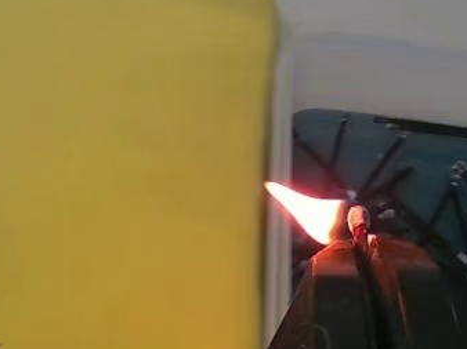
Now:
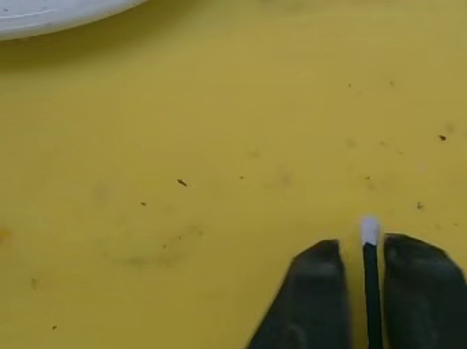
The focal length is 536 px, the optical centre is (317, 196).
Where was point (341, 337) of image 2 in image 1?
on the gripper
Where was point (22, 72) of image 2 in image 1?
out of view
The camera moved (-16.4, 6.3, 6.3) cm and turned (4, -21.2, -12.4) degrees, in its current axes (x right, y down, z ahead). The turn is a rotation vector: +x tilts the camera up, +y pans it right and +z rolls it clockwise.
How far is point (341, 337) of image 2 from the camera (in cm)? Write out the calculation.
Same point in image 1: it moves with the camera, so can't triangulate
Depth by eye ~ 7.2 cm
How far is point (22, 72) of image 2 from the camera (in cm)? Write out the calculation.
Same point in image 1: out of view, so can't triangulate
Depth by eye ~ 14.3 cm
